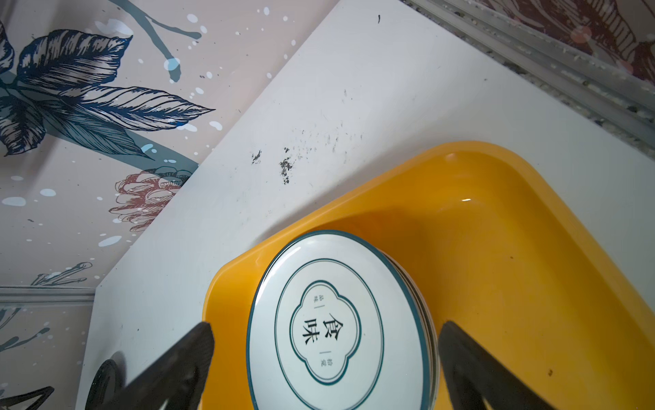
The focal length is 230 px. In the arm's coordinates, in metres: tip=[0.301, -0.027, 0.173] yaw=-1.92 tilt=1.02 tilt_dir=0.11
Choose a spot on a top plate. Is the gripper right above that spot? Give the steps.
Top plate: at (337, 349)
Going straight down, the gripper lands at: (403, 320)
Error right in the image ≈ -0.063 m
Error up in the image ≈ -0.022 m
Image right, in the arm's axes = (cos(yaw), sin(yaw)) = (cos(-1.92), sin(-1.92)) = (-0.342, -0.940)
Image up, in the arm's axes = (-sin(yaw), cos(yaw)) = (0.940, -0.342)
Move = error right × image right + error up × image up = -0.063 × (-0.342, -0.940) + (-0.022) × (0.940, -0.342) = (0.001, 0.067) m
Goal = tip + move = (0.301, -0.027) + (0.001, 0.067) = (0.302, 0.040) m
Length of the move = √(0.001² + 0.067²) = 0.067 m
Lined up (within 0.02 m)? 0.067 ≥ 0.02, so no
